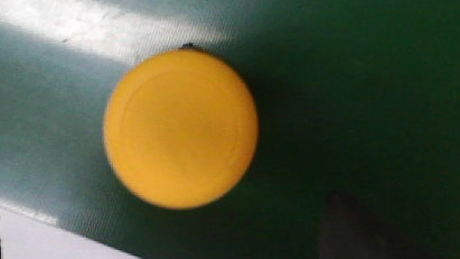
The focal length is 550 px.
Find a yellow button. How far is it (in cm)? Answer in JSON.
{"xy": [180, 116], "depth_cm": 14.2}
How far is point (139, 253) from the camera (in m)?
0.21
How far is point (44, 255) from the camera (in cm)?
28.5
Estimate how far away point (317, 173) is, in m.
0.20
